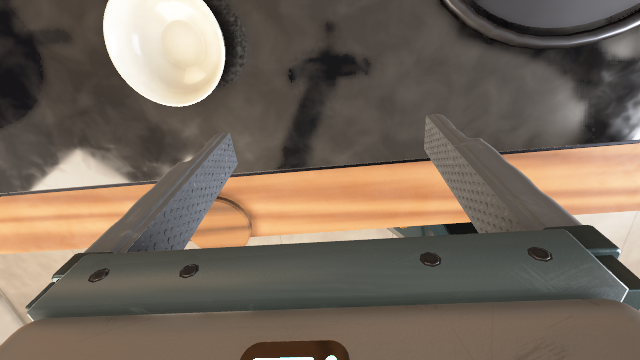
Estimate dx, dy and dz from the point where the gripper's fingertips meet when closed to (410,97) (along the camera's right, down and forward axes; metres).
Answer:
(0.108, -0.076, 0.173)

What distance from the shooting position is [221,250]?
3.21 inches

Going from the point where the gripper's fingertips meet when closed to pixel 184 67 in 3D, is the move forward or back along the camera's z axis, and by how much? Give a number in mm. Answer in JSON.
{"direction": "forward", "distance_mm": 159}

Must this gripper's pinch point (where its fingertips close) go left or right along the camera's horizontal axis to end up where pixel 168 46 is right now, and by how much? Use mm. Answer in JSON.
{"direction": "left", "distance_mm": 181}

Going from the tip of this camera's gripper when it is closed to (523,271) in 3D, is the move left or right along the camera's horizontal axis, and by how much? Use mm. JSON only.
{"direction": "right", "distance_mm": 39}

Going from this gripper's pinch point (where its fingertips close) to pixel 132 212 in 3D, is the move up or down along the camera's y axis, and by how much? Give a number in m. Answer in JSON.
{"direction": "down", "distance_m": 0.040}

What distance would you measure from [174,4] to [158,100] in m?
0.104

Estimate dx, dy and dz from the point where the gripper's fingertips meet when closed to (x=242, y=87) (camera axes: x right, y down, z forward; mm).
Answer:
(-101, -89, 174)

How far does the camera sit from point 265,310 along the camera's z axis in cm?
6.4

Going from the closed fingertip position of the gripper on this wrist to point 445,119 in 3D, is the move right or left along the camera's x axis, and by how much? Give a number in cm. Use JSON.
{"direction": "right", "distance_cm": 7.1}

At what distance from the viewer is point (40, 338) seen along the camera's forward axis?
0.204ft

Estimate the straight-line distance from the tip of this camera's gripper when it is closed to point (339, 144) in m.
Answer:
0.205

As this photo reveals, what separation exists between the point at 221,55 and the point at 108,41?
0.383ft

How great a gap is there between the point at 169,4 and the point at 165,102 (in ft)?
0.342

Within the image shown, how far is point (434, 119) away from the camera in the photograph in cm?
18.6

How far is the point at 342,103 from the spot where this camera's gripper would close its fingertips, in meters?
0.193

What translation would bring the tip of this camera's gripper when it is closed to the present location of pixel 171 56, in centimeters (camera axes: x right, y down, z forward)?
(-18.0, -11.9, 15.4)

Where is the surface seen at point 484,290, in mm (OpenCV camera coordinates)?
(33, 22, 62)

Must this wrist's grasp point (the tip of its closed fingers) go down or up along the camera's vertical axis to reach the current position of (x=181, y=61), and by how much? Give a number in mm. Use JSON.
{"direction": "up", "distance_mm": 114}

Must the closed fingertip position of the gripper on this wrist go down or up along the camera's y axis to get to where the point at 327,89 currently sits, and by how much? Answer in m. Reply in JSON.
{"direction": "up", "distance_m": 0.086}
